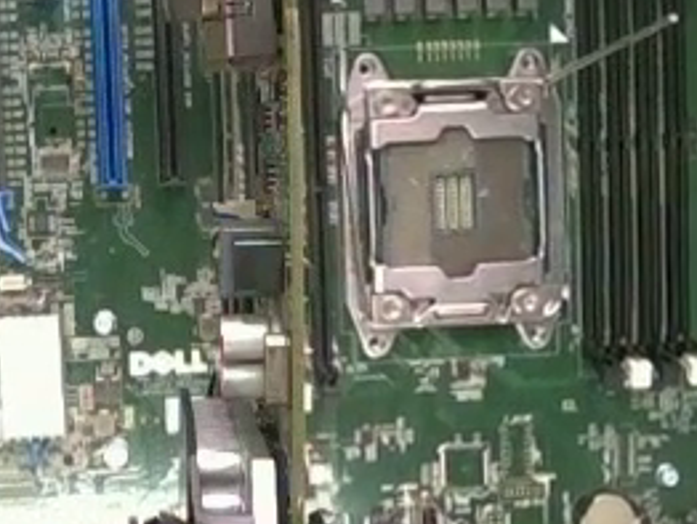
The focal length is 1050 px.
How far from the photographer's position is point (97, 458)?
1.163 feet

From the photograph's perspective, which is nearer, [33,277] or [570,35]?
[33,277]

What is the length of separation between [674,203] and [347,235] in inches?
4.53

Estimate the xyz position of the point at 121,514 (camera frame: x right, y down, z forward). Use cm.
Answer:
(-7.9, 8.8, 35.8)

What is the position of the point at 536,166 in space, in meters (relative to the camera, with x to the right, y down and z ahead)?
(0.063, -0.033, 0.374)

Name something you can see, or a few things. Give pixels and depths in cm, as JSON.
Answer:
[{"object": "green motherboard", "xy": [33, 269], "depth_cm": 34.6}]

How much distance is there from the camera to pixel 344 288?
365 mm

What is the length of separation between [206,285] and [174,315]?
15 mm

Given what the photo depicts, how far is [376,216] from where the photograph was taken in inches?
14.33

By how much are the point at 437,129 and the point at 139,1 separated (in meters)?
0.110

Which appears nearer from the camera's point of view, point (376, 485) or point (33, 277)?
point (33, 277)

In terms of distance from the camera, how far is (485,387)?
1.241ft

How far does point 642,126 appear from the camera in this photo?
0.380 m

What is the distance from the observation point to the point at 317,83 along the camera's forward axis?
359 millimetres

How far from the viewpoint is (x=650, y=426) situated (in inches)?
15.39

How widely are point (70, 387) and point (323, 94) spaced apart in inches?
5.21

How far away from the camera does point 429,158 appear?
367 mm
